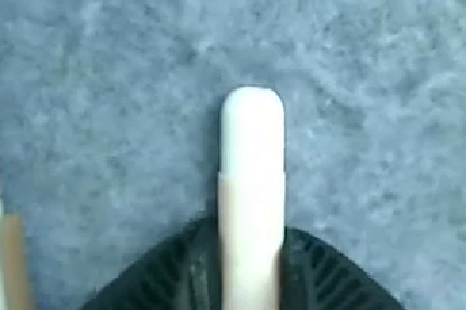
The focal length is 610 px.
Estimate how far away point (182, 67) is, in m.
0.121
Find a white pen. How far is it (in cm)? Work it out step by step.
Location: (249, 182)
Endpoints: (222, 268), (278, 268)
Apparent size = 278 − 222 = 56 px
Actual size ≈ 1.1 cm
Distance = focal length × actual size / apparent size = 610 × 1.1 / 56 = 12.0 cm
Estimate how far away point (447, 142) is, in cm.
12.9
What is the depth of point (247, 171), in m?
0.122
